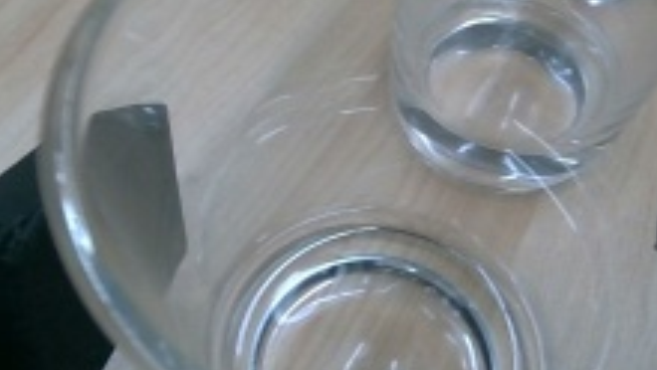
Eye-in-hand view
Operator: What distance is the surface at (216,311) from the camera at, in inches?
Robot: About 4.9 inches
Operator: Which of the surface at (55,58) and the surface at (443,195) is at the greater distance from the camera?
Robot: The surface at (55,58)
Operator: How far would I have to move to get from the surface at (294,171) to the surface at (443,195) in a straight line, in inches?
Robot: About 1.3 inches
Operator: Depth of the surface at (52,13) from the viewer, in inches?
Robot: About 7.5 inches
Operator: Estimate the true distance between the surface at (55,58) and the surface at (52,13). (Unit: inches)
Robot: About 0.7 inches
